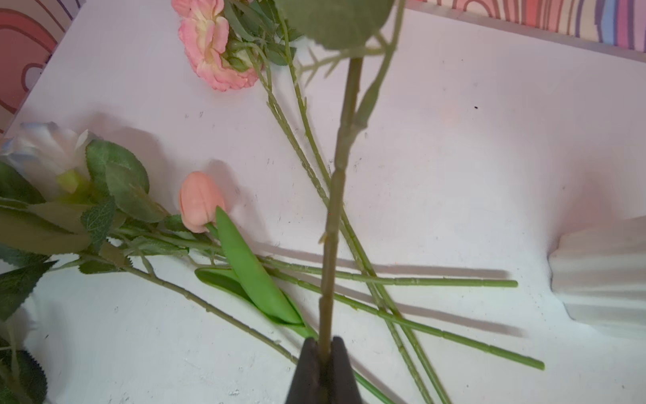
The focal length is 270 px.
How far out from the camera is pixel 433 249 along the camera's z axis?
23.7 cm

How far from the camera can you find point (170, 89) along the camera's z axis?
0.27 m

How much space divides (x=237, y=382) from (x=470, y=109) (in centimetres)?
31.7

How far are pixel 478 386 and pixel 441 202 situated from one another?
14.1cm

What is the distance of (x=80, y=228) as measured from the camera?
0.611 ft

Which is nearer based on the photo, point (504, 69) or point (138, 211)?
point (138, 211)

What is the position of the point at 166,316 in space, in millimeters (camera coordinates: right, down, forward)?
(-126, 86, 214)

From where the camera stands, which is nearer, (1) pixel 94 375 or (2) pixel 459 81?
(1) pixel 94 375

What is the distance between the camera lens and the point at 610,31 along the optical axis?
32.1cm

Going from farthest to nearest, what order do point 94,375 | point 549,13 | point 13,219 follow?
point 549,13 → point 94,375 → point 13,219

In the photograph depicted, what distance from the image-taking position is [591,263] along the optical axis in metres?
0.20

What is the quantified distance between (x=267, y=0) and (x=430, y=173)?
23.5cm

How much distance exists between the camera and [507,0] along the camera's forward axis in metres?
0.32

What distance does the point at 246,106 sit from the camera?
0.27 m

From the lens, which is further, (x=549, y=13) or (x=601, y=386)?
(x=549, y=13)

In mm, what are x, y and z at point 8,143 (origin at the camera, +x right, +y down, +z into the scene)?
(-223, -38, 187)

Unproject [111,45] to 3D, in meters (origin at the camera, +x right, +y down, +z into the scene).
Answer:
(-0.225, -0.155, 0.282)

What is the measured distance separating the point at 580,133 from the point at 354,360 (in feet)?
1.01

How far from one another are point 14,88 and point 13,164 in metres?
0.21

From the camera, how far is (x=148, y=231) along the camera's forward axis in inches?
8.46

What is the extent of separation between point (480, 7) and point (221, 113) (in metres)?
0.33

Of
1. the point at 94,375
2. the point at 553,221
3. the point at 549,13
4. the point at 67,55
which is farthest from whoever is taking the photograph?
the point at 549,13

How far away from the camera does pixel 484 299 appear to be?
22.8cm
